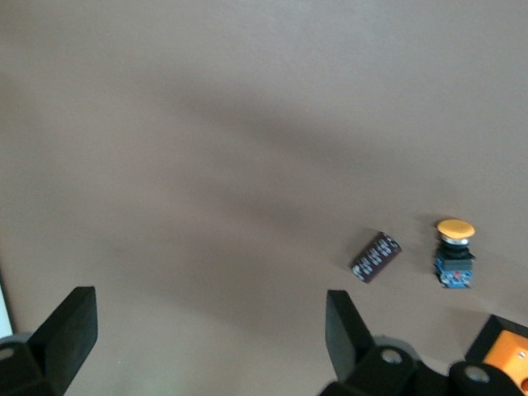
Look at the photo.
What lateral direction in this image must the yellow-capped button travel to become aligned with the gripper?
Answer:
left
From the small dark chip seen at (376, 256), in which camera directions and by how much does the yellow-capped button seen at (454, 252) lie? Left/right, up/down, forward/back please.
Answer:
right: 0.090 m, then up: 0.008 m, then back: 0.014 m
